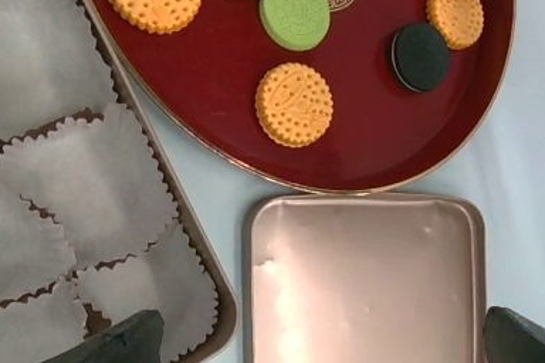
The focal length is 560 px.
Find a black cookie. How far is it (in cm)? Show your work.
Position in the image: (419, 53)
Edges: (420, 23), (420, 91)
Span in pixels = 91 - 23 = 68 px
Physical span ≈ 4.5 cm
Distance = focal length * physical span / span in pixels = 560 * 4.5 / 68 = 37.1 cm
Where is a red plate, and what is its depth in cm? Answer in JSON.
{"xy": [391, 133], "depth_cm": 36.9}
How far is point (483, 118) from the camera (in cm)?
38.0
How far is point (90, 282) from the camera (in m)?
0.254
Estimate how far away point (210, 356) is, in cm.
25.4
